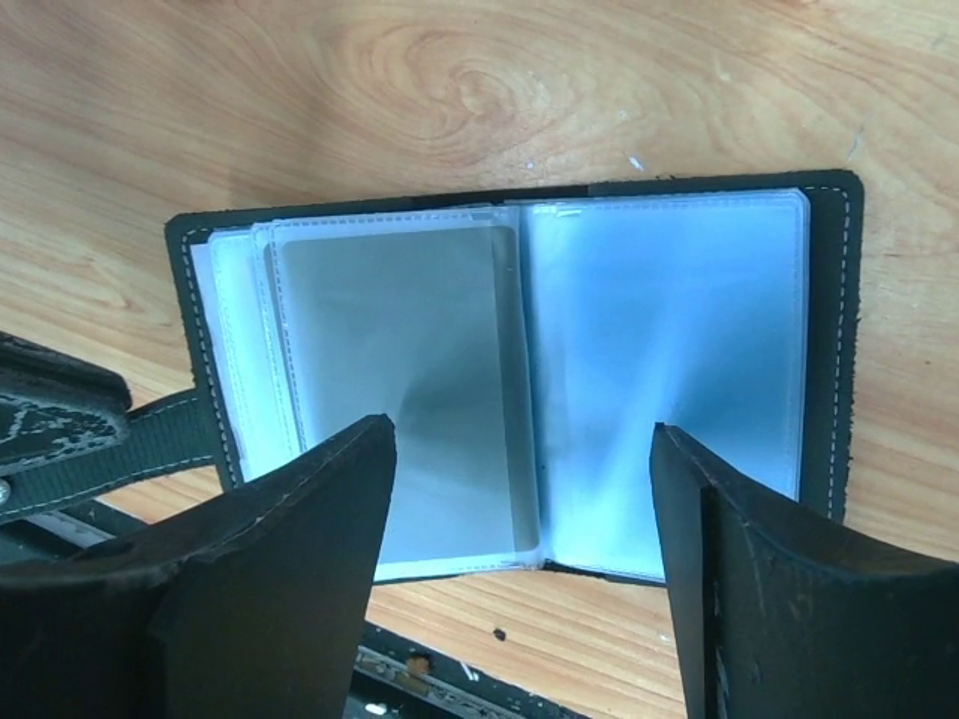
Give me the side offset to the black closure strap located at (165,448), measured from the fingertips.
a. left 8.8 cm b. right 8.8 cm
a
